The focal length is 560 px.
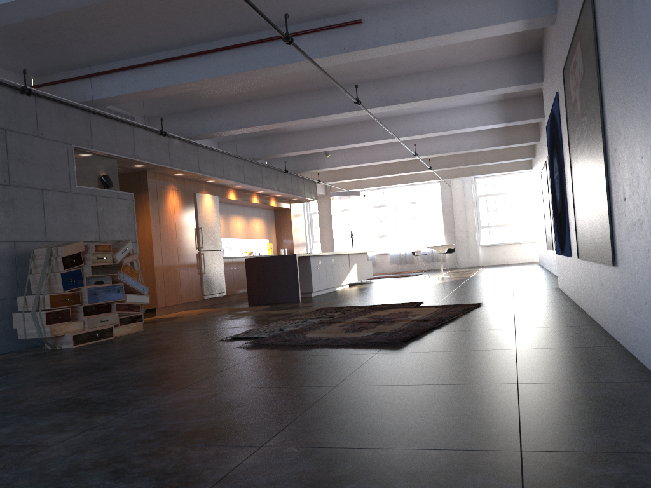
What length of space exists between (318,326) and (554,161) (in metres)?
4.43

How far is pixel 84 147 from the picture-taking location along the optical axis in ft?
27.0

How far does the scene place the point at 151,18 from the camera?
7007 mm

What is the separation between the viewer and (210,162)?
38.5 ft

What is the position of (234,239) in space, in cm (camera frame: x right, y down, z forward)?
(-310, -46, 1524)

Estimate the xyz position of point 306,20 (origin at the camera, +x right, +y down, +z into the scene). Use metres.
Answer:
(-0.57, -3.11, 7.41)

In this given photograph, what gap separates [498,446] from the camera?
7.40 ft

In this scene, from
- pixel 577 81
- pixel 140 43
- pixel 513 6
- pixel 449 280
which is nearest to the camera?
pixel 577 81

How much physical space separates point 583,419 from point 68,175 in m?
7.58

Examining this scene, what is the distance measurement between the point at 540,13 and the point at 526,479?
6.21 meters

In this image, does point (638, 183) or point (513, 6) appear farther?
point (513, 6)

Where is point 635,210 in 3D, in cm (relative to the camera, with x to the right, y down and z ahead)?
(170, -28, 336)

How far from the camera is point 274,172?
49.2 ft

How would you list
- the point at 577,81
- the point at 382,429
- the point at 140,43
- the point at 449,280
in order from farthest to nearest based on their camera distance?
the point at 449,280 > the point at 140,43 > the point at 577,81 > the point at 382,429

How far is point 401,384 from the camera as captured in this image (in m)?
3.47

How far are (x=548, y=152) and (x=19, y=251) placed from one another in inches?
311

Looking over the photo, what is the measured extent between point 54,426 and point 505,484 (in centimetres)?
250

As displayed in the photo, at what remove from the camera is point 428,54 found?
29.8 feet

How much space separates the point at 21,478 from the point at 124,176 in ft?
29.7

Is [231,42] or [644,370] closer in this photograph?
[644,370]

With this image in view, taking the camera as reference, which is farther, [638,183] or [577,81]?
[577,81]

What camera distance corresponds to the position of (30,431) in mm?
3052

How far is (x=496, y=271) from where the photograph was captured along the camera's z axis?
17912mm
